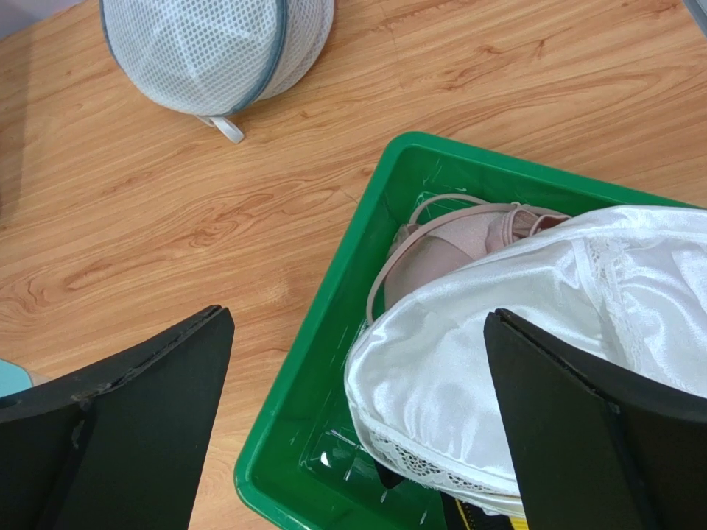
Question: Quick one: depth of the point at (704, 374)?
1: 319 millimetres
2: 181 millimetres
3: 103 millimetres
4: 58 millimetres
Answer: 2

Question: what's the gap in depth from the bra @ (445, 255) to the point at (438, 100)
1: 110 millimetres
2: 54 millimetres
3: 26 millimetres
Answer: 1

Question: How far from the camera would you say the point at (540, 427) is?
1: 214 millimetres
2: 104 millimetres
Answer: 2

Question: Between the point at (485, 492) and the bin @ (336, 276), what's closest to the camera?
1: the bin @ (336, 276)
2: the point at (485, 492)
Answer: 2

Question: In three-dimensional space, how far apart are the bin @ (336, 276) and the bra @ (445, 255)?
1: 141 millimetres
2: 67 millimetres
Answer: 2

